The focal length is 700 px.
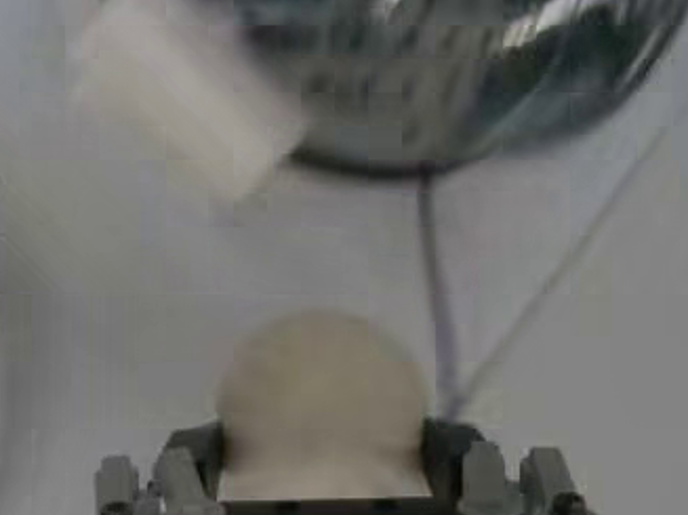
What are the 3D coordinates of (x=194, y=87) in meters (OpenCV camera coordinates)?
(-0.054, -0.061, 0.249)

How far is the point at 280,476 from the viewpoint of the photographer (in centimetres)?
20.3

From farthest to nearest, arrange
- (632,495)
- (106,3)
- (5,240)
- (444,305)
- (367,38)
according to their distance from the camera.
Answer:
1. (632,495)
2. (444,305)
3. (5,240)
4. (367,38)
5. (106,3)

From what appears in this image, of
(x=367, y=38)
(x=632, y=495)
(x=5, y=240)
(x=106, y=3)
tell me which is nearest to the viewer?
(x=106, y=3)

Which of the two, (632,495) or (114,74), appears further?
(632,495)

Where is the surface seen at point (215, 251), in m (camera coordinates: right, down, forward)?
(-0.085, -0.004, 0.455)

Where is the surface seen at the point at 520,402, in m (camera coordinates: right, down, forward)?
(0.146, 0.121, 0.578)

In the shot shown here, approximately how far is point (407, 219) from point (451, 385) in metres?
0.135

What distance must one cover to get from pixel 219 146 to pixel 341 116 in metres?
0.101

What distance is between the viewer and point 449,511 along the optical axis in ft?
0.518

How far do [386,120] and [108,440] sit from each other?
0.256 meters

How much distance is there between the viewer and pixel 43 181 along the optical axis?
40.5cm

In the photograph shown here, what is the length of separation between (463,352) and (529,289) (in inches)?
3.28

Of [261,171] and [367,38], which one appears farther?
[367,38]

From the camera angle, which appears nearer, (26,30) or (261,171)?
(261,171)

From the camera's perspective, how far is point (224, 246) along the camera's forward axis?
18.03 inches

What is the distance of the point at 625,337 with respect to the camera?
0.637m

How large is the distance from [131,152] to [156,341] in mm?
120

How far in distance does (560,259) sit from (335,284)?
8.58 inches

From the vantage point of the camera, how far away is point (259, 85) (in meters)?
0.258

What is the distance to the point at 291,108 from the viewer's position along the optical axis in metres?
0.264

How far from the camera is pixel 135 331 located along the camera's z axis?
42.9cm

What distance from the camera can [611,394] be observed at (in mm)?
628
